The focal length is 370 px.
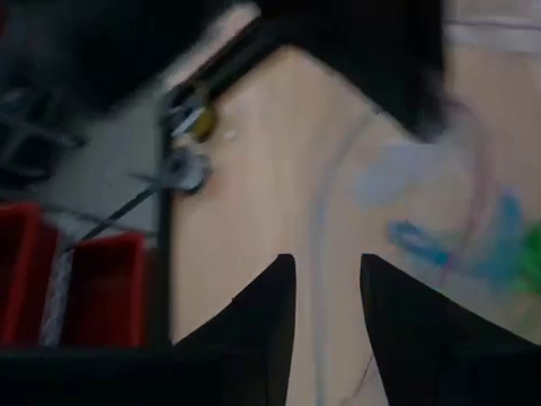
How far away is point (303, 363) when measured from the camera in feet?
1.101

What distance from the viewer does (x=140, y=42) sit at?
0.210 feet

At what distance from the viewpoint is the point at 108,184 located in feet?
8.115

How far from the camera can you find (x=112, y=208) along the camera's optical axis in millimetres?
2337

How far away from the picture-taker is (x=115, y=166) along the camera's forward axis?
2.496 m

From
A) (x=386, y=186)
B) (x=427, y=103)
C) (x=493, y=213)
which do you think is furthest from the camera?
(x=386, y=186)

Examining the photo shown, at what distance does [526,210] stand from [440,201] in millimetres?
64

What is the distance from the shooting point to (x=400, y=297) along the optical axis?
74 millimetres

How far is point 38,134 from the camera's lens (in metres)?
3.037

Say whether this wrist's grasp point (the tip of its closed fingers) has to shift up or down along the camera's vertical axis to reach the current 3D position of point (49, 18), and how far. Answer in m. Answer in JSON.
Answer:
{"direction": "up", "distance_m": 0.048}

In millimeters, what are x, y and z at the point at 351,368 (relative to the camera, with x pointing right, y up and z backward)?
(68, -140, -303)

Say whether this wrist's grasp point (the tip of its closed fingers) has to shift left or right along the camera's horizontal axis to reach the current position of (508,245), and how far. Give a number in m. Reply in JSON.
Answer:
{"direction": "right", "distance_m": 0.154}

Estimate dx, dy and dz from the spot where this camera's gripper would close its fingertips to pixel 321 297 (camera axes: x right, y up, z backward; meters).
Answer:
(0.030, -0.070, -0.237)

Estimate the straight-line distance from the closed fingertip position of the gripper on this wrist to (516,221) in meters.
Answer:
0.216

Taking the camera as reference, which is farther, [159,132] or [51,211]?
[51,211]

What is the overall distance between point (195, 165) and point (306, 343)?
29.6 cm

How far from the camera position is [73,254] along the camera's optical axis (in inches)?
45.82

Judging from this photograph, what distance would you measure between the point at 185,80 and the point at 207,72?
0.192ft

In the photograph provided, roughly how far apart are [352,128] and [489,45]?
5.70 inches

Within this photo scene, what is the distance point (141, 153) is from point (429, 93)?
7.718 ft

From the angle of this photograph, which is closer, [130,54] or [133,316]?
[130,54]

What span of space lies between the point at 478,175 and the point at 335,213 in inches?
5.37

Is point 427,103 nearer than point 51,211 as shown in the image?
Yes

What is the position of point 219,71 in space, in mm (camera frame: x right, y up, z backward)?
(-79, 204, -577)

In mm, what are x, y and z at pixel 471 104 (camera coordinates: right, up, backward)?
(175, 86, -303)

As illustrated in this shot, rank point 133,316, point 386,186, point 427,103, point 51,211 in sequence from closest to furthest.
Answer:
1. point 427,103
2. point 386,186
3. point 51,211
4. point 133,316

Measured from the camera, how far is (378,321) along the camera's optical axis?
8.7 cm
